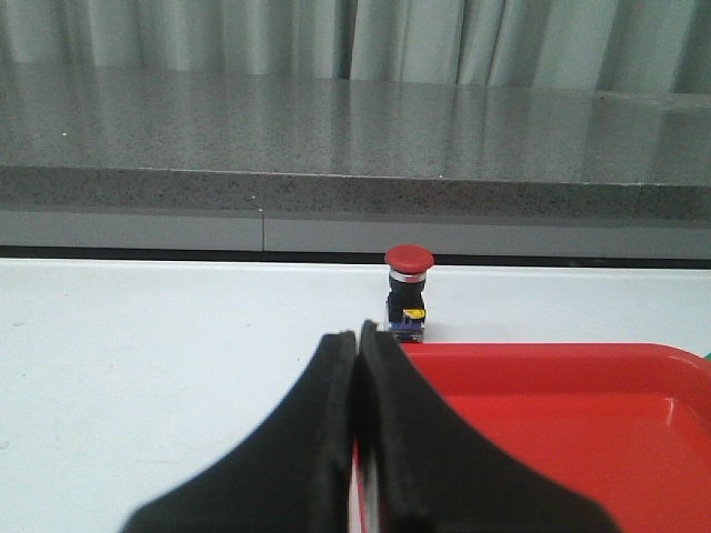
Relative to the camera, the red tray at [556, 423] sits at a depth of 37 centimeters.
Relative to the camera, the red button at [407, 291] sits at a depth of 43 centimeters.
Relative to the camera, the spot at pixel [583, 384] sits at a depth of 40 centimeters.
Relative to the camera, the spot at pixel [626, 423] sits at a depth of 38 centimeters.
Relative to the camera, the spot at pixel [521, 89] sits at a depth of 104 centimeters.
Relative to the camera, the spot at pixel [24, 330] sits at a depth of 44 centimeters.
